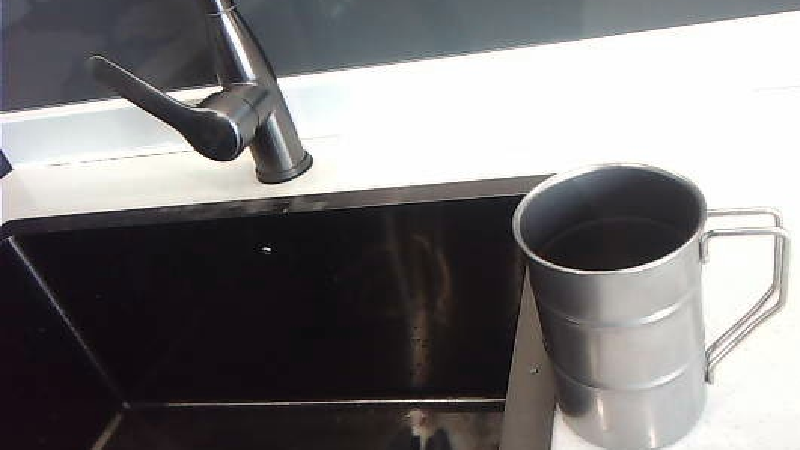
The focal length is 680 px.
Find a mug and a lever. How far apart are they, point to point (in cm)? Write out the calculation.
Mug: at (613, 238), depth ~ 31.1 cm
Lever: at (219, 127), depth ~ 49.1 cm
Offset across the image ~ 25.9 cm
Depth offset = 49.1 - 31.1 = 18.0 cm
Total distance = sqrt(offset across the image**2 + depth offset**2) = sqrt(25.9**2 + 18.0**2) = 31.5 cm
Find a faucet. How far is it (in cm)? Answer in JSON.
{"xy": [246, 115], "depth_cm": 51.3}
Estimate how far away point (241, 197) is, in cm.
55.9
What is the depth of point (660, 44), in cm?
54.2
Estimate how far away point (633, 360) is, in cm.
26.5
